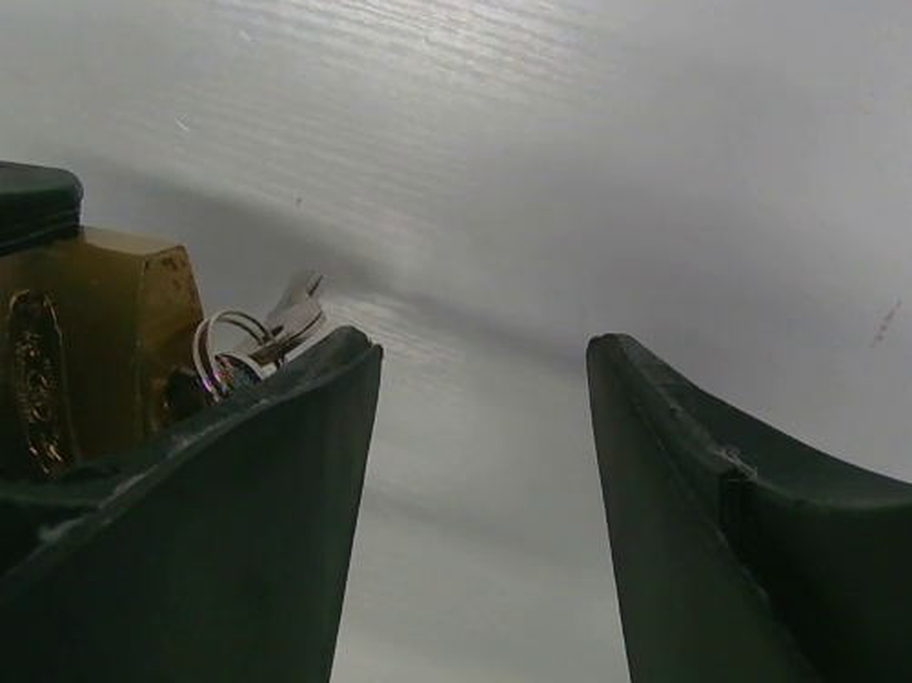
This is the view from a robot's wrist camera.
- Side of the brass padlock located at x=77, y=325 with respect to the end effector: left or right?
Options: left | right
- left
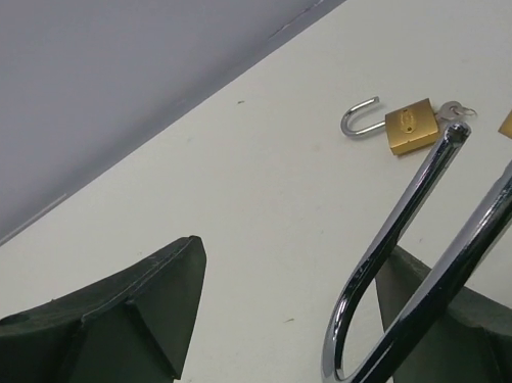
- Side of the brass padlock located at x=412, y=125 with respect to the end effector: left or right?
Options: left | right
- right
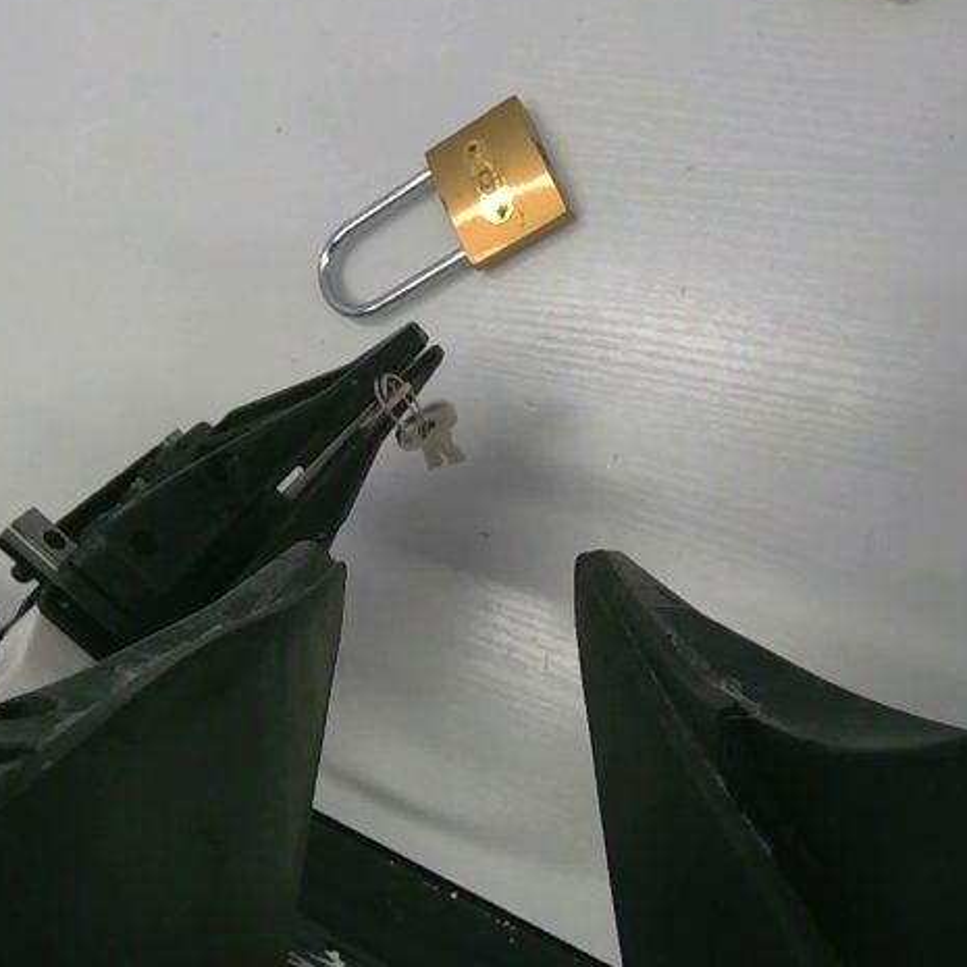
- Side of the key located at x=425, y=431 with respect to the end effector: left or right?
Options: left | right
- left
